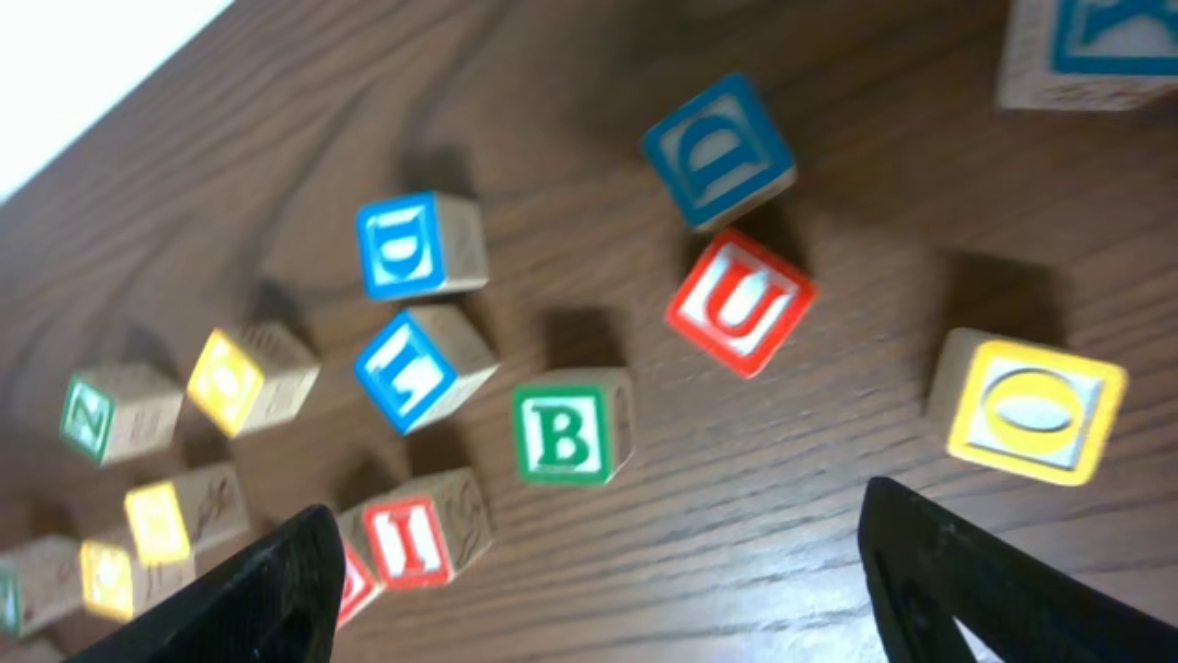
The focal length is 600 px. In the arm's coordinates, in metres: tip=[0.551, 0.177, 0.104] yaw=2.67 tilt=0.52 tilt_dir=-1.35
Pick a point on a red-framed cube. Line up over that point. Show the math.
Red-framed cube: pixel (746, 295)
Spot straight below the gripper: (696, 423)
Error right in the image ≈ 0.018 m
Error up in the image ≈ 0.042 m
Image right, in the arm's axes = (cos(yaw), sin(yaw)) = (cos(2.67), sin(2.67)) = (-0.891, 0.454)
Image up, in the arm's axes = (-sin(yaw), cos(yaw)) = (-0.454, -0.891)
Move = error right × image right + error up × image up = 0.018 × (-0.891, 0.454) + 0.042 × (-0.454, -0.891) = (-0.035, -0.029) m
Target = tip + move = (0.551, 0.177) + (-0.035, -0.029) = (0.516, 0.148) m
Distance to move = √((-0.035)² + (-0.029)²) = 0.045 m
Lined up before moving (within 0.02 m)? 0.045 ≥ 0.02, so no
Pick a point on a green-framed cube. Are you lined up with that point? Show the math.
Green-framed cube: pixel (575, 404)
Spot straight below the gripper: (696, 423)
Error right in the image ≈ -0.030 m
Error up in the image ≈ 0.009 m
Image right, in the arm's axes = (cos(yaw), sin(yaw)) = (cos(2.67), sin(2.67)) = (-0.891, 0.454)
Image up, in the arm's axes = (-sin(yaw), cos(yaw)) = (-0.454, -0.891)
Move = error right × image right + error up × image up = -0.030 × (-0.891, 0.454) + 0.009 × (-0.454, -0.891) = (0.023, -0.022) m
Target = tip + move = (0.551, 0.177) + (0.023, -0.022) = (0.574, 0.155) m
Distance to move = √(0.023² + (-0.022)²) = 0.032 m
Lined up (within 0.02 m)? 0.032 ≥ 0.02, so no
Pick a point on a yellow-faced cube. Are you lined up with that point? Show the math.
Yellow-faced cube: pixel (254, 371)
Spot straight below the gripper: (696, 423)
Error right in the image ≈ -0.155 m
Error up in the image ≈ 0.014 m
Image right, in the arm's axes = (cos(yaw), sin(yaw)) = (cos(2.67), sin(2.67)) = (-0.891, 0.454)
Image up, in the arm's axes = (-sin(yaw), cos(yaw)) = (-0.454, -0.891)
Move = error right × image right + error up × image up = -0.155 × (-0.891, 0.454) + 0.014 × (-0.454, -0.891) = (0.132, -0.083) m
Target = tip + move = (0.551, 0.177) + (0.132, -0.083) = (0.683, 0.094) m
Distance to move = √(0.132² + (-0.083)²) = 0.156 m
Lined up (within 0.02 m)? 0.156 ≥ 0.02, so no
